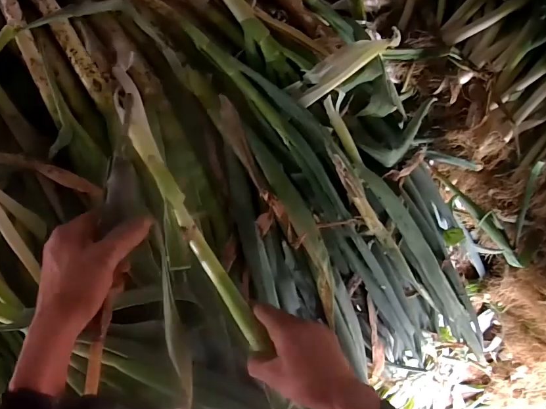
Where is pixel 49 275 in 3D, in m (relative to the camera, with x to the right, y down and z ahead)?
(-0.187, 0.056, 0.300)

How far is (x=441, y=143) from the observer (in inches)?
38.57

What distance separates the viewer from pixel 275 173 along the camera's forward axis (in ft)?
1.70

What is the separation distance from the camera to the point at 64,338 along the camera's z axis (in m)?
0.28

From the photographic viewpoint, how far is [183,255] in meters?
0.43

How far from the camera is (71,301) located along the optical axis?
28.8 cm

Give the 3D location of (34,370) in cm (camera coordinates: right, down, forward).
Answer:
(-18.1, 12.6, 25.2)

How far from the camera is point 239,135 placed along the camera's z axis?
1.677 feet

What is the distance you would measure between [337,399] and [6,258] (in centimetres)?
50.3

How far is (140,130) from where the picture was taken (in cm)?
46.9

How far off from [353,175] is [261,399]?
1.200 feet

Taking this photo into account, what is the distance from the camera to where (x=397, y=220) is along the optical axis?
55.5 centimetres

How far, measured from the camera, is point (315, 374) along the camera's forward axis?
35.7cm

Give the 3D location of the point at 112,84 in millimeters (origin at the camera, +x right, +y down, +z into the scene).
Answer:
(-206, -171, 502)

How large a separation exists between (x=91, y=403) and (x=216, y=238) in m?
0.30
